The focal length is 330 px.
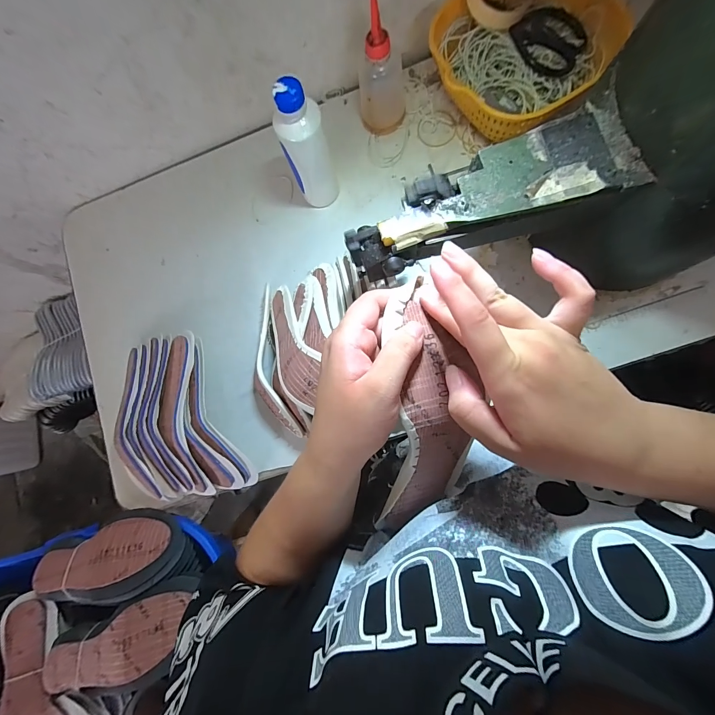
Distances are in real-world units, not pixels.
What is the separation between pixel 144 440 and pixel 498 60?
68.2 centimetres

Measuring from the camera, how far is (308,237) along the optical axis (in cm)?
50.6

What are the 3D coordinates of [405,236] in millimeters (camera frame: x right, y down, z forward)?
(44, -109, 298)

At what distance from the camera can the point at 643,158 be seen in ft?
0.884

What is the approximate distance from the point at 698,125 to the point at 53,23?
581mm

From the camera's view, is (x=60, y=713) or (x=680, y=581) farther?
(x=60, y=713)

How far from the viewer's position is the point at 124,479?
0.501 meters

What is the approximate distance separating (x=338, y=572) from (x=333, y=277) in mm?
314

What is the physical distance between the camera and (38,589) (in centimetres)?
49.0

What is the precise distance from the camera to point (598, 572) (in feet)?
0.597

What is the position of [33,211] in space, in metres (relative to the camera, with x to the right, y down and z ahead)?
(-0.523, -0.236, 0.534)

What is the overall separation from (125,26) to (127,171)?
8.87 inches

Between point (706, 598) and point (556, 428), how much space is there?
3.78 inches

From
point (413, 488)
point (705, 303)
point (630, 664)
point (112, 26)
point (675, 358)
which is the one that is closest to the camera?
point (630, 664)

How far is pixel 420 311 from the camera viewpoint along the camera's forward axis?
0.800 ft

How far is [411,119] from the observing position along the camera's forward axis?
49.0 cm

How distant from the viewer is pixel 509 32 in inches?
16.22

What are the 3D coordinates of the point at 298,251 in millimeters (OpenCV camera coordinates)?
(-90, -163, 508)

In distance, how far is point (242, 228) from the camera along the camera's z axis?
522mm

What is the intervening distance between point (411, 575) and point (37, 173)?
2.262 feet

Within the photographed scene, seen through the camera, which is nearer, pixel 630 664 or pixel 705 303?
pixel 630 664

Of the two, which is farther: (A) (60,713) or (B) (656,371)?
(B) (656,371)

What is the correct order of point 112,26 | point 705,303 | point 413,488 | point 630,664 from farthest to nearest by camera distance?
point 705,303 → point 112,26 → point 413,488 → point 630,664
